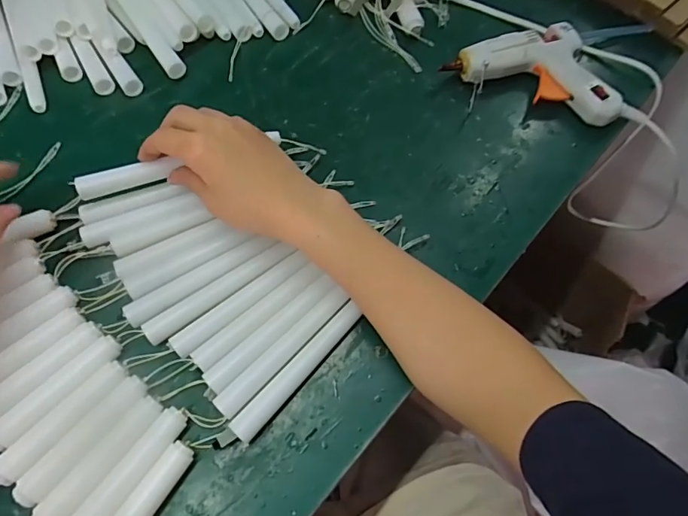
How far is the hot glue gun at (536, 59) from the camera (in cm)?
41.0
